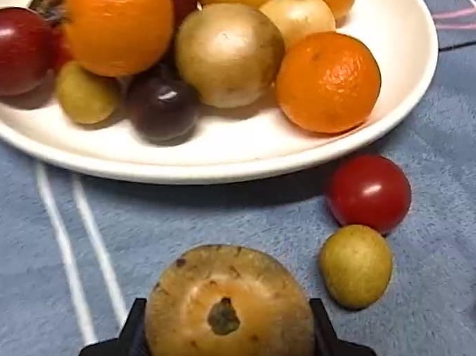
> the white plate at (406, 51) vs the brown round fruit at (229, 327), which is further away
the white plate
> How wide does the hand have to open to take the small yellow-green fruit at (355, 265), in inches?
Roughly 1.0 in.
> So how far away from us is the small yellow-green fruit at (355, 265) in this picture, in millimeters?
Looks like 131 mm.
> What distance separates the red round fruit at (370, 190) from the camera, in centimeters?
I'd say 14.5 cm.
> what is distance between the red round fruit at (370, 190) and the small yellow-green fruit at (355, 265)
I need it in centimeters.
My estimate is 3.0 cm.
